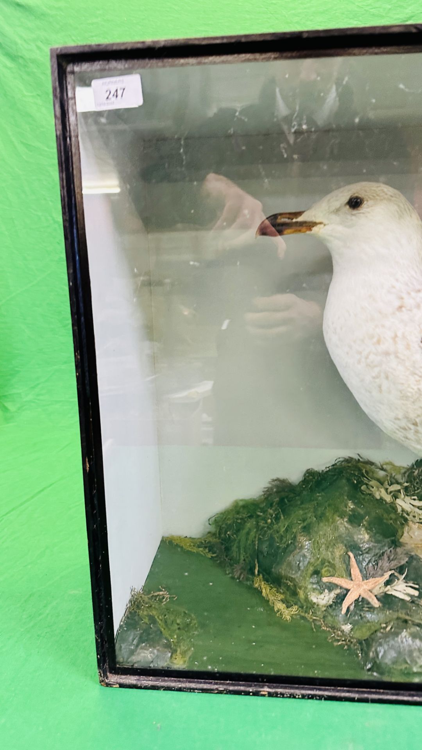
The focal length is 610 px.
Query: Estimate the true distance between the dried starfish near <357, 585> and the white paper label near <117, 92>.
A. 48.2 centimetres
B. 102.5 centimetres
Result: A
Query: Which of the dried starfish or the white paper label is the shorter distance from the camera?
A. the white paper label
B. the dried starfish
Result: A
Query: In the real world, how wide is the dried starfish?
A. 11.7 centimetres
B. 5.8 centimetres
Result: B
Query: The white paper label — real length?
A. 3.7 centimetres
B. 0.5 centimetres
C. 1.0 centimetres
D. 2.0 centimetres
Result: A
